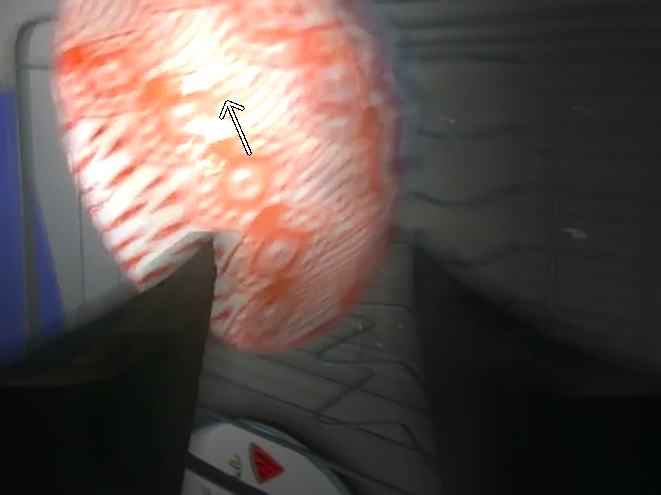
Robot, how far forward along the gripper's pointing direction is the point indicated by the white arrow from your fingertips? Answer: 0.041 meters
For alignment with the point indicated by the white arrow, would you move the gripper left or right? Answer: left
